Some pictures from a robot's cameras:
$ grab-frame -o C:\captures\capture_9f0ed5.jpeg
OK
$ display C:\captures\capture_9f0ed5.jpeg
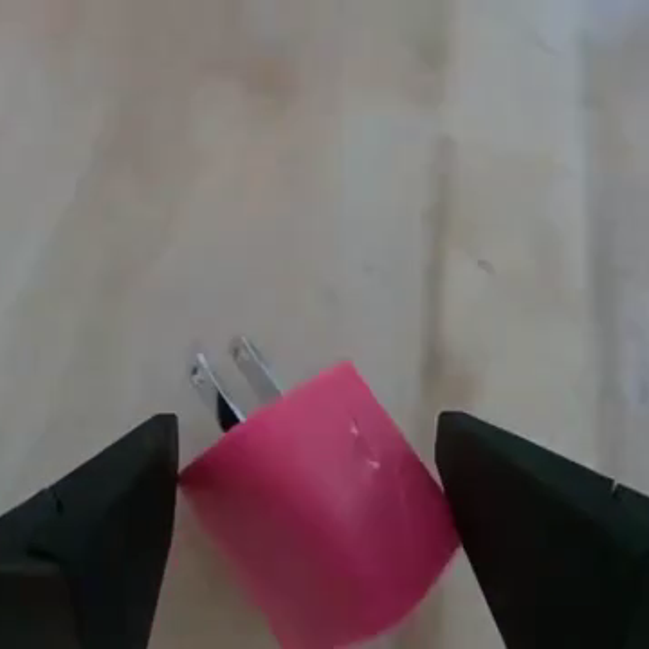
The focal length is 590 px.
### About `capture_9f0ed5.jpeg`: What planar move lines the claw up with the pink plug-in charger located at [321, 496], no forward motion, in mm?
1 mm right, then 2 mm down

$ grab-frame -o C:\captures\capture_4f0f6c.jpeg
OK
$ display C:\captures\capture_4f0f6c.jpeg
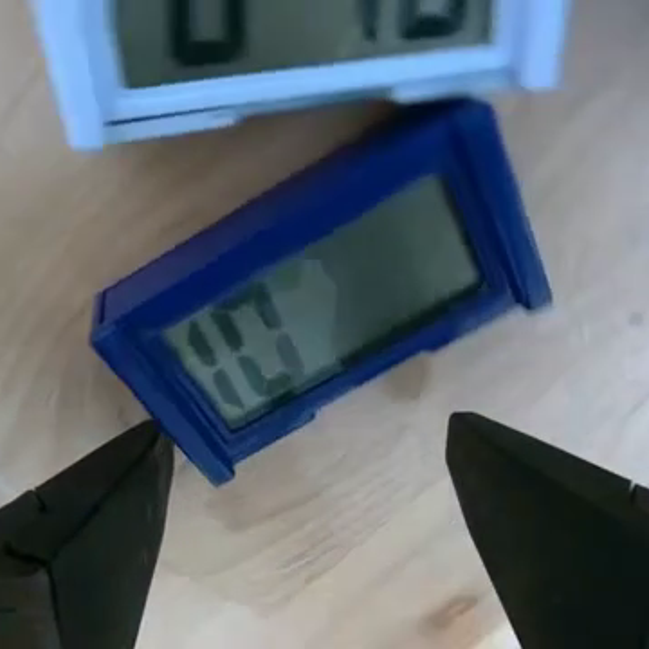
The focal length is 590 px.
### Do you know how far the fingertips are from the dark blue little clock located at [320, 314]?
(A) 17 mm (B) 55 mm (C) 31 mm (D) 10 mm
C

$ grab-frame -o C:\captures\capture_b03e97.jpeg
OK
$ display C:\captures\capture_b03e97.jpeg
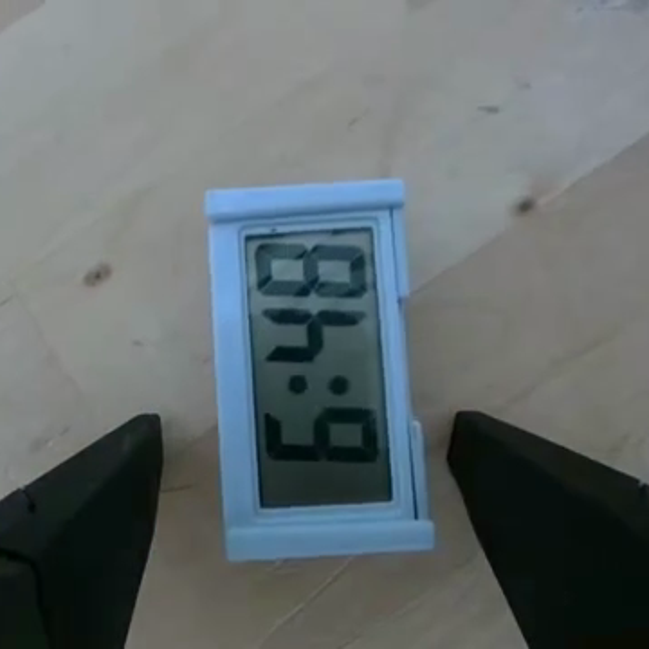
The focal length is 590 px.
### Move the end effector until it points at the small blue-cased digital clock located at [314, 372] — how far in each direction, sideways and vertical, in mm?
0 mm right, then 15 mm up

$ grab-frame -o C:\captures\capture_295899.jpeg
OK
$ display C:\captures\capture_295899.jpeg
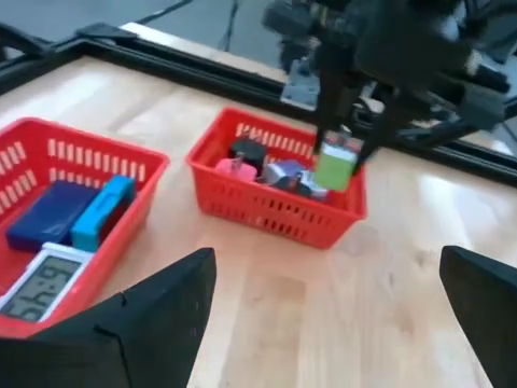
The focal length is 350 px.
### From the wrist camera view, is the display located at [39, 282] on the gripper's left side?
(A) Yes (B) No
A

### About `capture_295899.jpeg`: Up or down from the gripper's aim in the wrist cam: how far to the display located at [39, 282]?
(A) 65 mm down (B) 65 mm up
A

